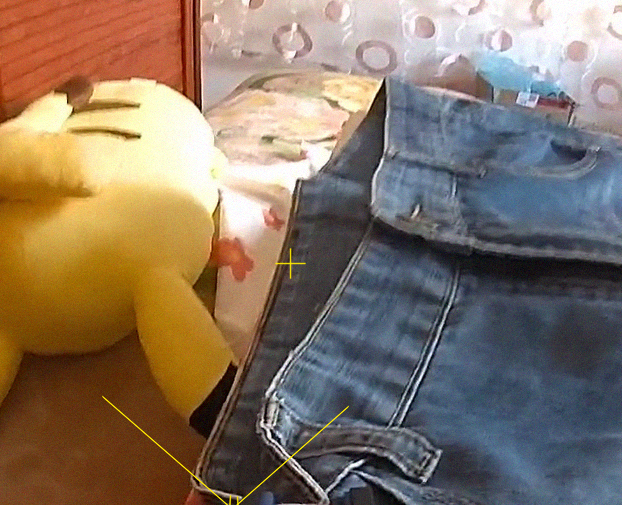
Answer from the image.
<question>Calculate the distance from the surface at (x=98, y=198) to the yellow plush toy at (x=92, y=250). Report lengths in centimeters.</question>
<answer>4.2</answer>
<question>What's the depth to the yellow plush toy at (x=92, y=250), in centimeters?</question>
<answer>41.3</answer>
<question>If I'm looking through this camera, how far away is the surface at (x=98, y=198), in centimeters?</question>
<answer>40.8</answer>
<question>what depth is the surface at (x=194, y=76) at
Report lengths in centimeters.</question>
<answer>127.2</answer>
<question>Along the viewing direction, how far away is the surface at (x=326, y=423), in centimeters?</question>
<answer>16.2</answer>
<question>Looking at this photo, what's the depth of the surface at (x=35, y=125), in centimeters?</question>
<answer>47.7</answer>
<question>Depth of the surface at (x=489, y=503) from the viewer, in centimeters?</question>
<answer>13.6</answer>
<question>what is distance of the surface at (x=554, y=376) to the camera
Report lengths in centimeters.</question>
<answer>18.2</answer>
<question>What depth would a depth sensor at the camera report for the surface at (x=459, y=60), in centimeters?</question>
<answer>201.6</answer>
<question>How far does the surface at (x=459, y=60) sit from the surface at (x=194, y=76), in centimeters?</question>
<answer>118.1</answer>
